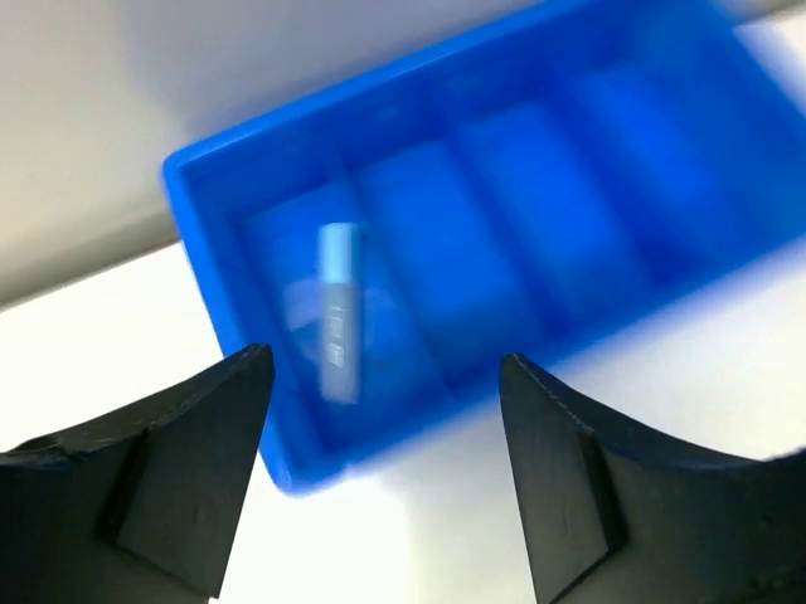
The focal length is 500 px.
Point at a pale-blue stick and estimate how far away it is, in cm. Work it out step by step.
Location: (336, 308)
Edge pixels: (339, 222), (341, 402)
Span in the image = √((341 − 339)² + (402 − 222)²) = 180 px
Actual span ≈ 12.3 cm
Depth = focal length × actual span ÷ span in the image = 500 × 12.3 ÷ 180 = 34.2 cm
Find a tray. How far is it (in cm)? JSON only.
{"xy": [365, 98], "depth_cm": 30.0}
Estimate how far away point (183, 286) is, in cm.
35.2
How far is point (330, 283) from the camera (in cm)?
33.1
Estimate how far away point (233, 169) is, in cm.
30.3
